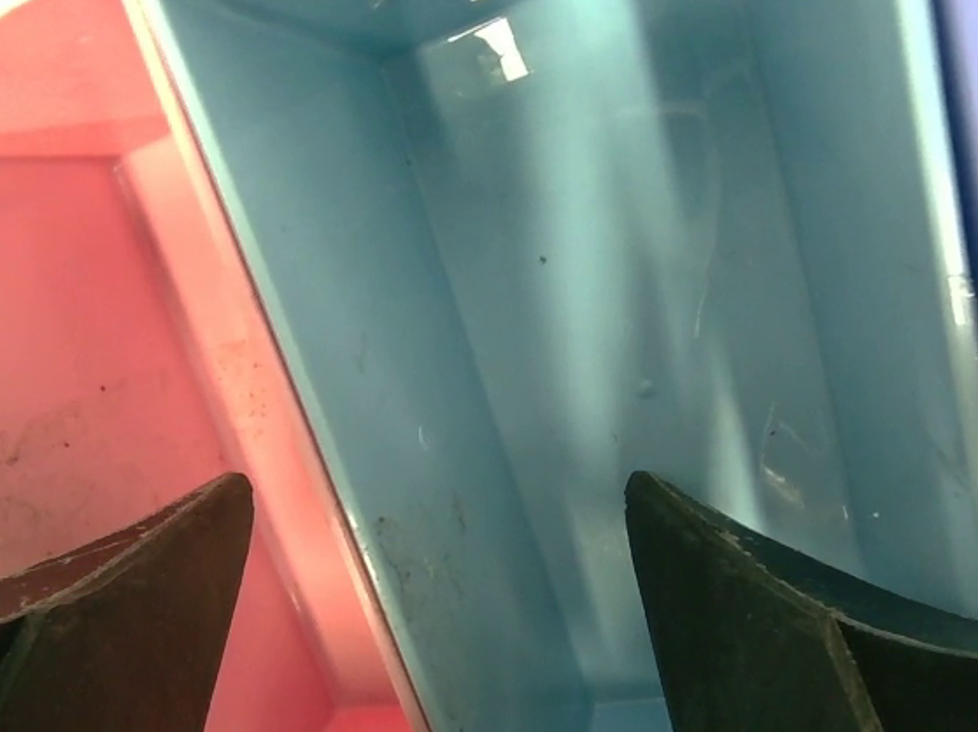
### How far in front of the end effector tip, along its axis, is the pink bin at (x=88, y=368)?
1.7 cm

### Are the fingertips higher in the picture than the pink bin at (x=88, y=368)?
No

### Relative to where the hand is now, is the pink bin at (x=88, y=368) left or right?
Left

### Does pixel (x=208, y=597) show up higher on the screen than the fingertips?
No

